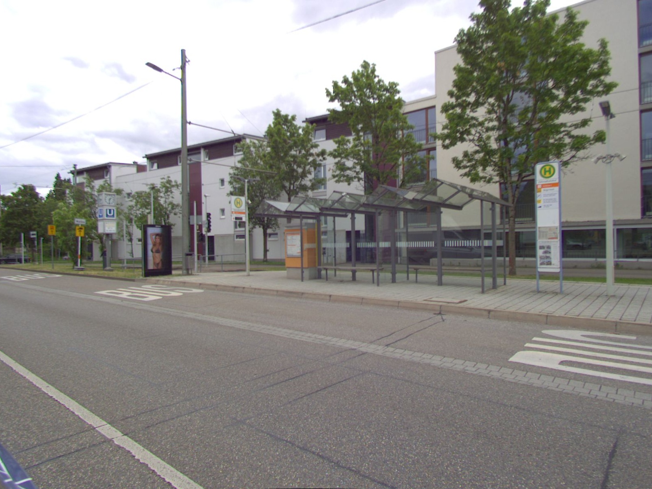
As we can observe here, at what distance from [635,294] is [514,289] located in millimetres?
2459

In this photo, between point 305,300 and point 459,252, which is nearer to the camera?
point 305,300

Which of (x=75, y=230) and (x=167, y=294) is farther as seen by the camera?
(x=75, y=230)

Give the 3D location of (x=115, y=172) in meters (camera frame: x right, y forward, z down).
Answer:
(-24.36, 46.10, -8.06)

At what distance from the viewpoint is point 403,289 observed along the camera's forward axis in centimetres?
1112

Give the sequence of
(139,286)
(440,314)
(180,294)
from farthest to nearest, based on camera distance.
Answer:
(139,286) → (180,294) → (440,314)

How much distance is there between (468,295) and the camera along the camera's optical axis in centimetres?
996

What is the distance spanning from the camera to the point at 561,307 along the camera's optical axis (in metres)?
8.06

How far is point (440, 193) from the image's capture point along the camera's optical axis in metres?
26.5

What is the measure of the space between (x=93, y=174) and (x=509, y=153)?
46.9m

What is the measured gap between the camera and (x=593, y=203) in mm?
21387

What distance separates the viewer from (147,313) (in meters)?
9.40

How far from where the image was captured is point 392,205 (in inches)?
490

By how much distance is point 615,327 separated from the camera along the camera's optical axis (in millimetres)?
6773

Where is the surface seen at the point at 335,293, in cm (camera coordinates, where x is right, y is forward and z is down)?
(23, 1099, 127)

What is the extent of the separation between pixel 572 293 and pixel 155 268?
638 inches

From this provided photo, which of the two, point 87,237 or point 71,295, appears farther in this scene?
point 87,237

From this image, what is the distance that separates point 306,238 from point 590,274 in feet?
42.0

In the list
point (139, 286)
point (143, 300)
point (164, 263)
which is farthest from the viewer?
point (164, 263)

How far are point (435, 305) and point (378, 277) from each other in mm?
5918

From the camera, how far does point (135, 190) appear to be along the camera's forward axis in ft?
145

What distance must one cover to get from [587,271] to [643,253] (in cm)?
282

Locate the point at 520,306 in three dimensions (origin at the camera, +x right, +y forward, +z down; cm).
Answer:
(381, 814, 119)
